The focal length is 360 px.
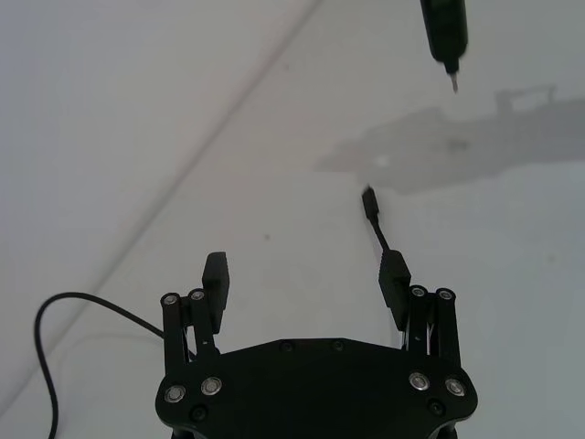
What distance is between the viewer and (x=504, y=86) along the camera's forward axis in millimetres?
342

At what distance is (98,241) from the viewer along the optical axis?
15.46 inches

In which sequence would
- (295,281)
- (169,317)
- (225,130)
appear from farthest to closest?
(225,130) > (295,281) > (169,317)

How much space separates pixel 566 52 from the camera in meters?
0.34

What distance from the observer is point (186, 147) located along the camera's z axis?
470 mm

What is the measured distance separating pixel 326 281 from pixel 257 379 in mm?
179

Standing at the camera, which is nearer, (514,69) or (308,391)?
(308,391)

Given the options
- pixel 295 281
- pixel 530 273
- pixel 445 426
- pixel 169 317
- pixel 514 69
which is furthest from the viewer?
pixel 514 69

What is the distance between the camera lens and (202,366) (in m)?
0.10

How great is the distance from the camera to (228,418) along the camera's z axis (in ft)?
0.29

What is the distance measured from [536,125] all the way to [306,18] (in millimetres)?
400

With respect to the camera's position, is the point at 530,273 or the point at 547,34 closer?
the point at 530,273

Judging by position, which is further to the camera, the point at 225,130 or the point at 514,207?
the point at 225,130

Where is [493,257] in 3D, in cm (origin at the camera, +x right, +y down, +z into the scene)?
(13.9, 2.5, 24.6)

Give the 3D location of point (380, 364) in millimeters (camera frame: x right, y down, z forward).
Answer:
(25, 41, 102)

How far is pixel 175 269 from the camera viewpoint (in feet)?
1.14

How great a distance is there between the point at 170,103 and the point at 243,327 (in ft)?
1.00

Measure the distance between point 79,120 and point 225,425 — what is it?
1.217 ft

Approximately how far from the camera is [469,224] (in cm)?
26.6

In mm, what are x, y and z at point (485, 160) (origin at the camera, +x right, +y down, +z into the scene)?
(161, -50, 296)

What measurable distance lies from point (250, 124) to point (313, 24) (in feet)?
0.74

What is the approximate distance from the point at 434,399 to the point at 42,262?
0.38 meters

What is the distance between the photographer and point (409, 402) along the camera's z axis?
9.1 cm
